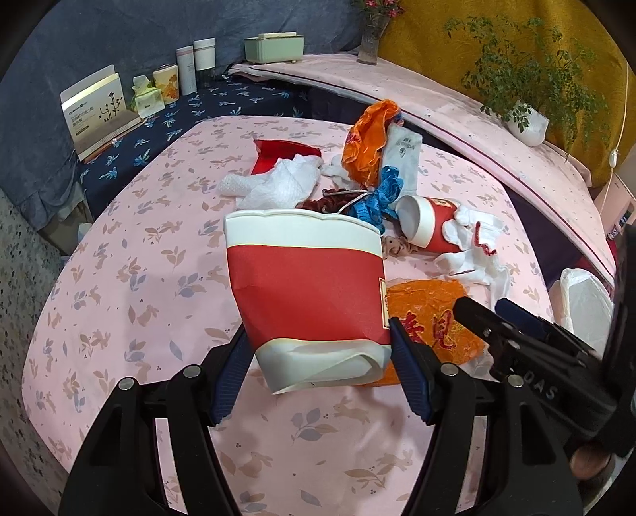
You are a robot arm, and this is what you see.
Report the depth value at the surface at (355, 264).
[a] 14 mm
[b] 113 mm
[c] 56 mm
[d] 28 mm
[b]
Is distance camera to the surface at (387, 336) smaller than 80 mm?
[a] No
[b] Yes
[a]
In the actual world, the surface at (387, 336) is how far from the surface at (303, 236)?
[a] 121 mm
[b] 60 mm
[b]
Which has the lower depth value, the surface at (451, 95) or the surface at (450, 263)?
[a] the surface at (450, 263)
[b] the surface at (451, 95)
[a]
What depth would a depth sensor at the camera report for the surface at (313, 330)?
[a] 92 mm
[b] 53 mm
[a]
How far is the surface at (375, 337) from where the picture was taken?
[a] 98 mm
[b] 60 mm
[a]
